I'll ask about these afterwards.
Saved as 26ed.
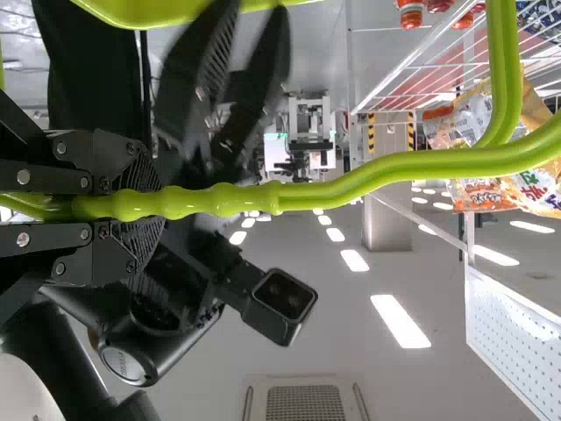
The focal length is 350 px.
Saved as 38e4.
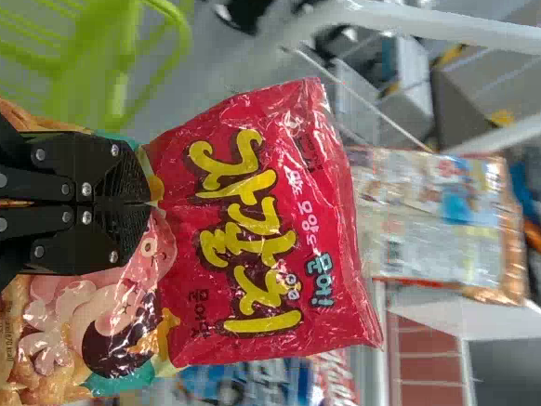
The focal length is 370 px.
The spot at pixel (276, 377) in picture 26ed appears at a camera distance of 2.43 metres.
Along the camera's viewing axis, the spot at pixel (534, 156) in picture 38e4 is 1.38 metres out.
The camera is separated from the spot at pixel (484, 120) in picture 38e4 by 1.54 metres.
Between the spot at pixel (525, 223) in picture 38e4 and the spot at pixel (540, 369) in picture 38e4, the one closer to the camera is the spot at pixel (525, 223) in picture 38e4.
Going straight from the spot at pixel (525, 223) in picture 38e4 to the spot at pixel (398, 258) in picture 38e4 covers 1.28 metres.
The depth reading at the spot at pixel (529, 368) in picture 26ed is 0.56 metres.
